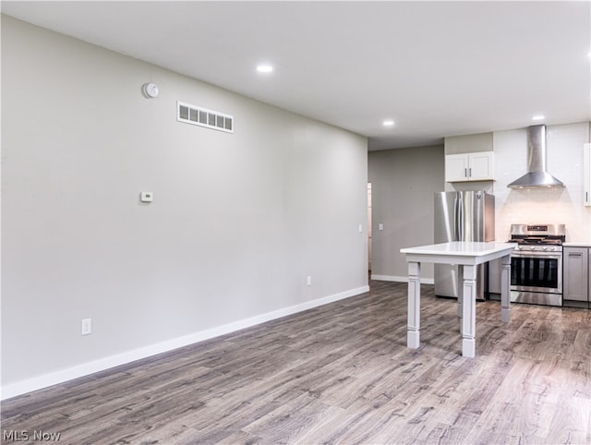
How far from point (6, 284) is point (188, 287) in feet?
5.10

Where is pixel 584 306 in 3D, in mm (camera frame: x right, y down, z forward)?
(3962, 1156, 5855)

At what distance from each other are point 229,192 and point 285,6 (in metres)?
2.20

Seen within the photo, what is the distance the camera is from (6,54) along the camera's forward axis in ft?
9.42

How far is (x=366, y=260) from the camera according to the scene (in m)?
7.19

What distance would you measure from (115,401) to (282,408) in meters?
1.10

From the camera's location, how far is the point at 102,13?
2.87 m

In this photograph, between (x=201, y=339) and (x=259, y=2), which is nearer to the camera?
(x=259, y=2)

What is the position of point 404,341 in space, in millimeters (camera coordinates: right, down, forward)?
(1062, 1161, 4188)

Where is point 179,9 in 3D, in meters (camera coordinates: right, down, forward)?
(-0.77, -1.41, 2.82)

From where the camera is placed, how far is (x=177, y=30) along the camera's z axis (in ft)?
10.3

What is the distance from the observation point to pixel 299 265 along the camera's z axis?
5.62m

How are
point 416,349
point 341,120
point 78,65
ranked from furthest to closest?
1. point 341,120
2. point 416,349
3. point 78,65

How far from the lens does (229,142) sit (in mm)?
4582

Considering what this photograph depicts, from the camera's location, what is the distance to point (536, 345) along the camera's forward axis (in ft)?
13.3

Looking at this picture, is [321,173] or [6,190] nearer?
[6,190]

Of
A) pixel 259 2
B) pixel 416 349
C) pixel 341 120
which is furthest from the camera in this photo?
pixel 341 120

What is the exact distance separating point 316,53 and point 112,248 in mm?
2321

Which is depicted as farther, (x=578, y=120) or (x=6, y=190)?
(x=578, y=120)

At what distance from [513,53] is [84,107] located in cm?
348

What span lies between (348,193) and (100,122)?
4073 mm

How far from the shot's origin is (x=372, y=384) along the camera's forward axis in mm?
3107

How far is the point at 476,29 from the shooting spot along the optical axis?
3094 mm
